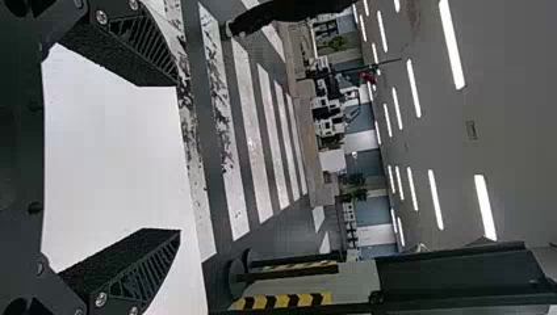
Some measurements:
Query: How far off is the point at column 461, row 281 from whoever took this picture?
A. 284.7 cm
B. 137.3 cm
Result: B. 137.3 cm
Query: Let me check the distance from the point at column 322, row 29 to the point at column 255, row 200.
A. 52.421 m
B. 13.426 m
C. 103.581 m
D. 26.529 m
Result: B. 13.426 m
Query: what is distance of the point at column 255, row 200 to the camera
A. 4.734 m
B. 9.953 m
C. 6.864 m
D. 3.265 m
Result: D. 3.265 m
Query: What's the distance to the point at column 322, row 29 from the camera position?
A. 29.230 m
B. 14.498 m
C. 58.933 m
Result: B. 14.498 m
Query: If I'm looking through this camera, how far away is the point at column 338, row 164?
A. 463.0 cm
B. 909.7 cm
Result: B. 909.7 cm
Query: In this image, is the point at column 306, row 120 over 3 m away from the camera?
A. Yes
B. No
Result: A. Yes
